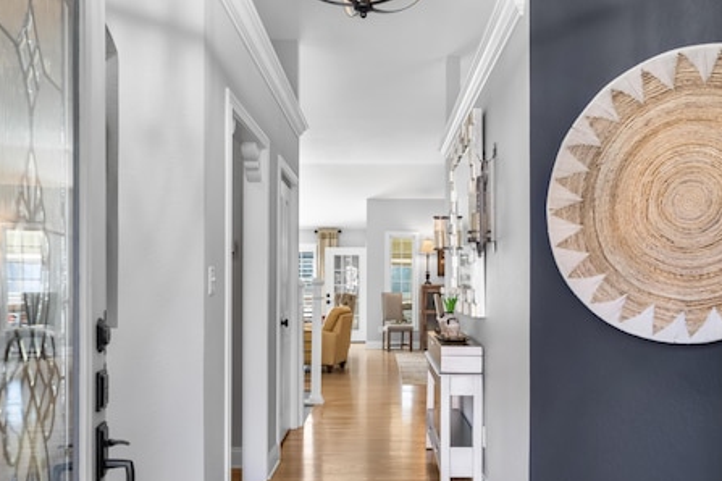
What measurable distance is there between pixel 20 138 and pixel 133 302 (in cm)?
145

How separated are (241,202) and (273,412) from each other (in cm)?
133

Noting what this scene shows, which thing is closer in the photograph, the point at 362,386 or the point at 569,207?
the point at 569,207

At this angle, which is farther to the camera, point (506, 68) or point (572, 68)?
point (506, 68)

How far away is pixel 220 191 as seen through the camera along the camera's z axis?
2655 mm

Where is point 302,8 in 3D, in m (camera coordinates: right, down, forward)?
(-0.37, -1.50, 4.17)

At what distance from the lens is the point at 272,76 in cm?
363

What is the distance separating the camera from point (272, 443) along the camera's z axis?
147 inches

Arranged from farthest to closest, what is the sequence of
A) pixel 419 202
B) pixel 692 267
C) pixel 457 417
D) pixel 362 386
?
1. pixel 419 202
2. pixel 362 386
3. pixel 457 417
4. pixel 692 267

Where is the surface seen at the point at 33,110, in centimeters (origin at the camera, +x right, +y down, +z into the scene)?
(-44, -17, 89)

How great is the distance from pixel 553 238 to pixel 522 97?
2.14 ft

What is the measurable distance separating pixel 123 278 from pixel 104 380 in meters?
1.17

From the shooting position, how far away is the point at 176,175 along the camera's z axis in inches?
92.0

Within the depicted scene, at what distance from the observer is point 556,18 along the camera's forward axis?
2.32 meters

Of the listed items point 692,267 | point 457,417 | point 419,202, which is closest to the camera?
point 692,267

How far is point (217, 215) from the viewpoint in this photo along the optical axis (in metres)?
2.62

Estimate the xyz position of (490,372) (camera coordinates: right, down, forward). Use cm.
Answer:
(68, 69, 317)

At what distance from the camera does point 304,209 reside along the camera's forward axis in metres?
11.9

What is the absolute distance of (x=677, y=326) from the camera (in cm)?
188

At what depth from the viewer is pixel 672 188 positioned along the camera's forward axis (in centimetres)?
193

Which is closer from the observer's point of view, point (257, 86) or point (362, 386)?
point (257, 86)

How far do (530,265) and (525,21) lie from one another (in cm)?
97

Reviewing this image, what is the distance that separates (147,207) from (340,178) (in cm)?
805
